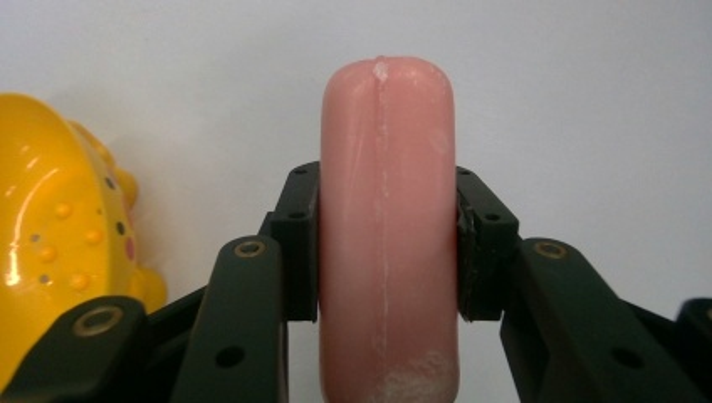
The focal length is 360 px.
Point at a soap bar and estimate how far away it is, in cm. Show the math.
Position in the image: (366, 301)
Edges: (319, 230), (455, 230)
Apparent span = 455 − 319 = 136 px
Actual span ≈ 3.0 cm
Distance = focal length × actual span / apparent span = 360 × 3.0 / 136 = 7.9 cm
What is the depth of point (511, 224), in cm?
7.6
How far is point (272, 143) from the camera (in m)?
0.215
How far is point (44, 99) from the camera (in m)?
0.215
